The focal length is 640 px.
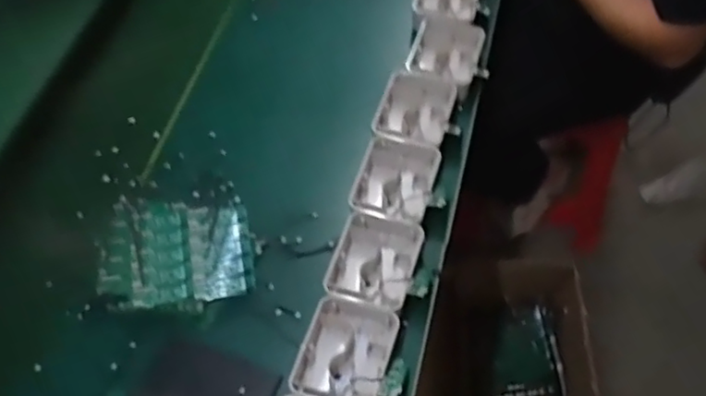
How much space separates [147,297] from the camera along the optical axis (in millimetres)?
745

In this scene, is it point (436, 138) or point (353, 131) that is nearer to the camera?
point (436, 138)

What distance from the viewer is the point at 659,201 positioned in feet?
5.458

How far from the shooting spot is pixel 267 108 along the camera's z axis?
1.076 m

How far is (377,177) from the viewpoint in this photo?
2.836 ft

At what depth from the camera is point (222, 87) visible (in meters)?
1.016

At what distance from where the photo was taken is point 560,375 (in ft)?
4.076

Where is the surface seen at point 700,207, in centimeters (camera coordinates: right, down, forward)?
(90.8, 2.6, 162.8)

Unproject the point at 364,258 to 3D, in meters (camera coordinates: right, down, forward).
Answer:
(0.015, 0.076, 0.781)

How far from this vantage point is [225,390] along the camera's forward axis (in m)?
0.719

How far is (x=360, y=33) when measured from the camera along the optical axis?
117.5 centimetres

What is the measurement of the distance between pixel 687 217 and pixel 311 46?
1.120 meters

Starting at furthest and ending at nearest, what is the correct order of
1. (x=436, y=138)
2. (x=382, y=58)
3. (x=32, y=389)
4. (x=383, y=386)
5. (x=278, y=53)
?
(x=382, y=58) > (x=278, y=53) > (x=436, y=138) > (x=32, y=389) > (x=383, y=386)

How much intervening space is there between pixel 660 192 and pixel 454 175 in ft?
3.431

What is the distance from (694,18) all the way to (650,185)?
2.963ft

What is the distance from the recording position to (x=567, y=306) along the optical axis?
1.278 meters

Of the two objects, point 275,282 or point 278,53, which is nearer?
point 275,282

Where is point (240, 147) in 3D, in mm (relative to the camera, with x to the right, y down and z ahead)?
(-177, -78, 1026)

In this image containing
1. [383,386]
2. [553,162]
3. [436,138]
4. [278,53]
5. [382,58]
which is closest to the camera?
[383,386]

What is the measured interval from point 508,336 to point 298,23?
73.6cm

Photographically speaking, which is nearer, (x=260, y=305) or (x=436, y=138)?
(x=260, y=305)

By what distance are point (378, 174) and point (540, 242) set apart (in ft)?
2.842

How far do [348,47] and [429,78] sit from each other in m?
0.270
